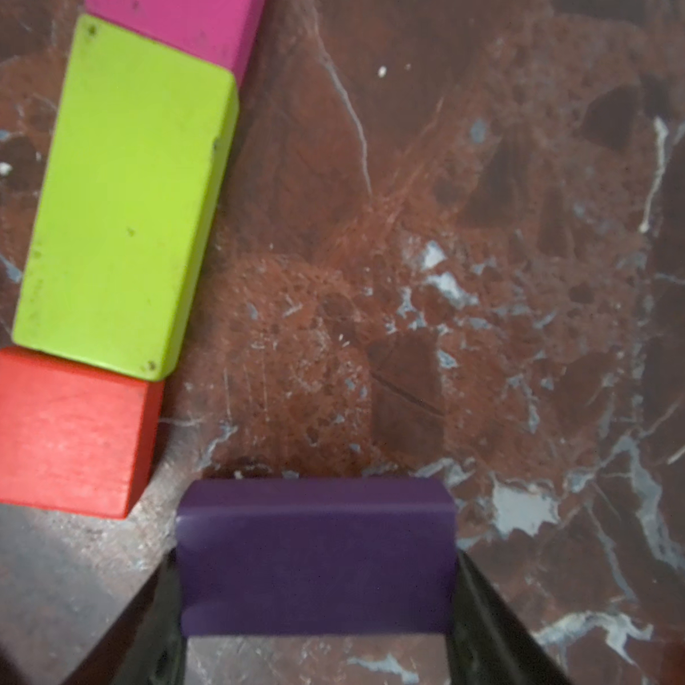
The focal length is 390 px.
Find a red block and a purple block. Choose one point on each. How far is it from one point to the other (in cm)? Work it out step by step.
Red block: at (73, 417), depth: about 7.9 cm
Purple block: at (332, 555), depth: about 8.3 cm
Gap in the image plane: about 6.0 cm
Depth gap = 8.3 - 7.9 = 0.4 cm
Straight-line distance = sqrt(gap in the image plane^2 + depth gap^2) = sqrt(6.0^2 + 0.4^2) = 6.0 cm
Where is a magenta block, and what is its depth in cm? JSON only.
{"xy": [210, 29], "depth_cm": 7.3}
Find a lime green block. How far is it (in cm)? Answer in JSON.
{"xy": [149, 105], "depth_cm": 7.4}
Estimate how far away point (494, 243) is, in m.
0.099
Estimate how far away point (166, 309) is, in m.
0.078
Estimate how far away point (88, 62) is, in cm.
7.2
